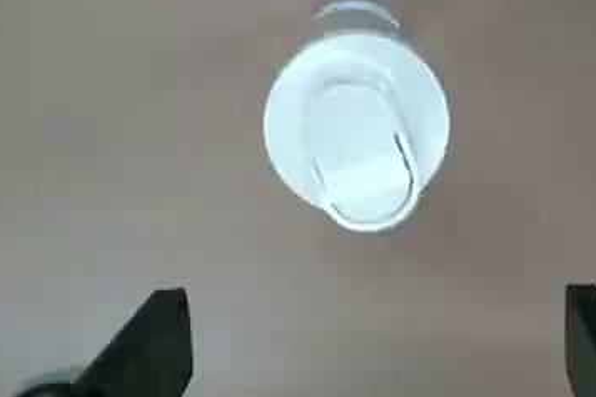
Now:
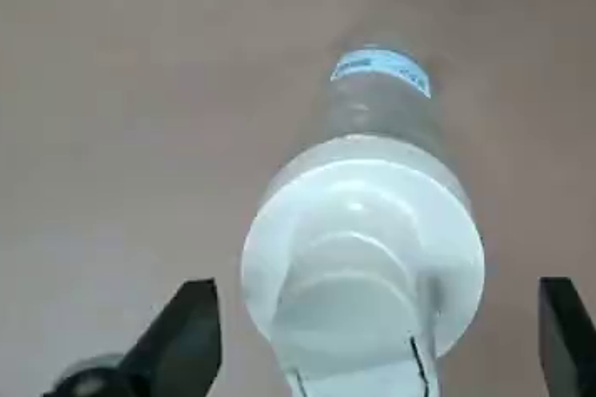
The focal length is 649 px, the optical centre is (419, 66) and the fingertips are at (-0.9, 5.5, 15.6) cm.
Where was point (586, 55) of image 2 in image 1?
out of view
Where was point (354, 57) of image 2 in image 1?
[331, 10]
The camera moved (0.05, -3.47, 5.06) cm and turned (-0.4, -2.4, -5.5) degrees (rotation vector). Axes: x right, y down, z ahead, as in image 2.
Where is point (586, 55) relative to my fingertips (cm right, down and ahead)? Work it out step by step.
Match in image 1: out of view, so can't triangulate
Estimated depth ≈ 37.3 cm
Right of the camera = (x - centre x) * depth / focal length = (586 - 419) * 37.3 / 649 = 9.6 cm
Down from the camera = (y - centre y) * depth / focal length = (55 - 66) * 37.3 / 649 = -0.6 cm
Offset = (right, down, depth) - fingertips = (9.6, -0.6, 37.3) - (-0.9, 5.5, 15.6) = (10.5, -6.1, 21.7) cm
Would the fingertips close on that exact spot? no
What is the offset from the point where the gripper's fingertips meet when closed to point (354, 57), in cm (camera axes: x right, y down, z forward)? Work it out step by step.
Match in image 1: (331, 10)
Lens distortion: small
With the camera's turn undone = (331, 10) rotated by (0.4, 2.4, 5.5) degrees = (364, -1)
Disparity in y = -1 - 57 = -58 px
Pixels from centre = -1 - 66 = -67 px
Depth = (focal length * move down - pixels from centre * move ahead) / disparity = (649 * (-3.47) - (-67) * 5.06) / (-58) = (-2252.03 - (-339.02)) / (-58) = -1913.01 / (-58) = 33.0 cm
Right of the camera = (x - centre x) * depth / focal length = (354 - 419) * 33.0 / 649 = -3.3 cm
Down from the camera = (y - centre y) * depth / focal length = (57 - 66) * 33.0 / 649 = -0.5 cm
Offset = (right, down, depth) - fingertips = (-3.3, -0.5, 33.0) - (-0.9, 5.5, 15.6) = (-2.4, -6.0, 17.4) cm
Would the fingertips close on that exact spot? no
